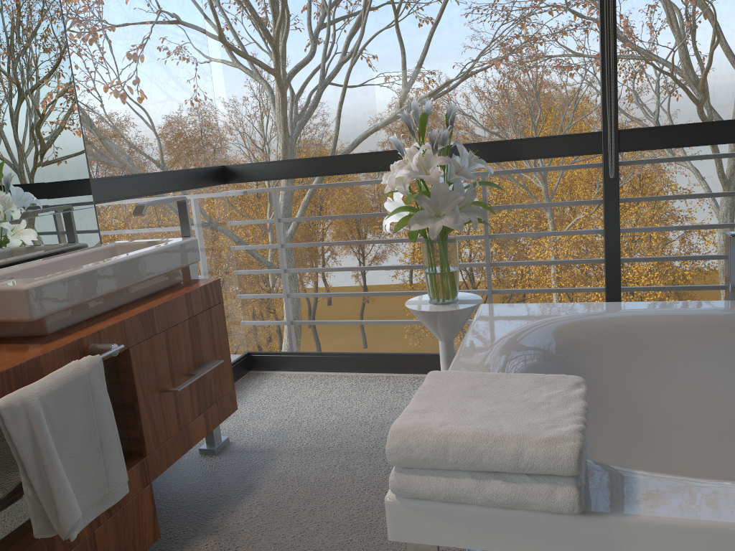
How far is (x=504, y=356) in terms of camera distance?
178cm

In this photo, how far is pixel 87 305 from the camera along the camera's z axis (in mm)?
1735

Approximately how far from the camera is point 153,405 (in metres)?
1.83

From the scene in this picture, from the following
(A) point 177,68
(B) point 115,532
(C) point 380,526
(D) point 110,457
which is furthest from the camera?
(A) point 177,68

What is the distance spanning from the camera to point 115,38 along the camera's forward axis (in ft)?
15.0

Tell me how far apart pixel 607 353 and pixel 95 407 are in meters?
1.48

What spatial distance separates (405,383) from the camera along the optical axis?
9.84ft

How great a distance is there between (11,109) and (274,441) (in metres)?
1.49

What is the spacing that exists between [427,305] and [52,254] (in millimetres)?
1337

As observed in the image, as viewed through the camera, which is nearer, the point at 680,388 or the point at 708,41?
the point at 680,388

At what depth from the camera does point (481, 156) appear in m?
2.81

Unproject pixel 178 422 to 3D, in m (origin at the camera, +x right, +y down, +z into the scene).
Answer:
(-0.57, 0.47, 1.93)

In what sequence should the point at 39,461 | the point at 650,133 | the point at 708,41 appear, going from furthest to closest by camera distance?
the point at 708,41 → the point at 650,133 → the point at 39,461

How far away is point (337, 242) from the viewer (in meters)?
7.49

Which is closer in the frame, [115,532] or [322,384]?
[115,532]

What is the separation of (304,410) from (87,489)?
1.40m

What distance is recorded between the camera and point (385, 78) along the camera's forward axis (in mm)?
19601

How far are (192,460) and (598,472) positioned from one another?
1.72m

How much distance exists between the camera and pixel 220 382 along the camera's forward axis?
7.13 ft

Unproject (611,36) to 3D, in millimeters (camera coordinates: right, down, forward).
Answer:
(977, -931, 2543)

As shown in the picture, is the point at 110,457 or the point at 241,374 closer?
the point at 110,457

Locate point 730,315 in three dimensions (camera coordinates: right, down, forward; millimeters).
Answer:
(1120, 143, 1965)

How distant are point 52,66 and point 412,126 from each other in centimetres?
124
